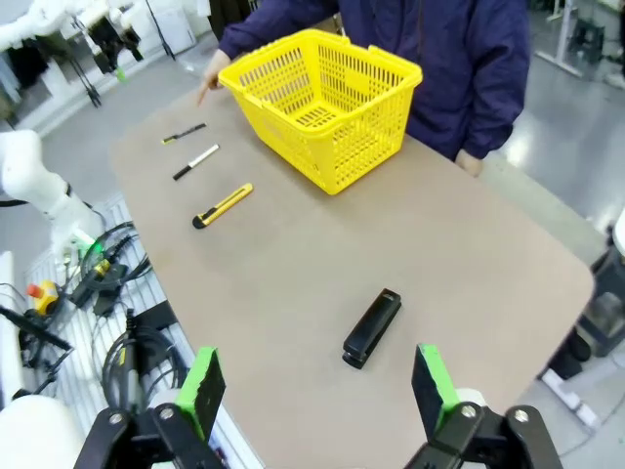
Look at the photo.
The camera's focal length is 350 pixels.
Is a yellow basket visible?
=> yep
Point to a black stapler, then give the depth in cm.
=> (371, 327), 46.9 centimetres
